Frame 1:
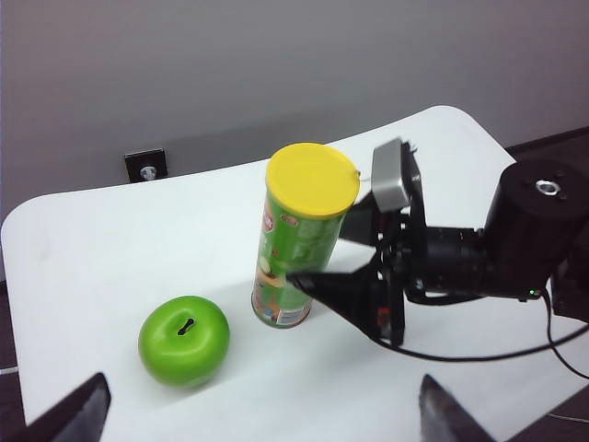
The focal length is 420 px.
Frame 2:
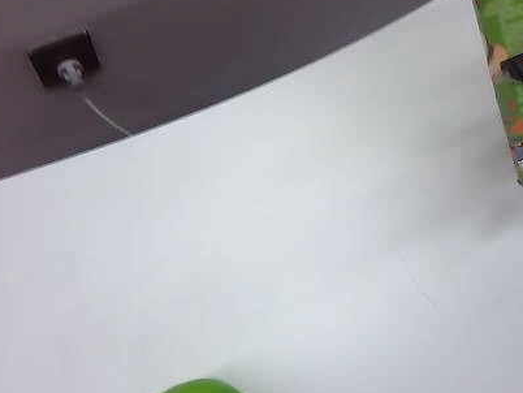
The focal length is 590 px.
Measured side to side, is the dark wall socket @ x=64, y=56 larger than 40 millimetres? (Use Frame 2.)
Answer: Yes
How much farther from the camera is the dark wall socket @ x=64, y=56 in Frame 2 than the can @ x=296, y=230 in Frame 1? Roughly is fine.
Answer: 573 millimetres
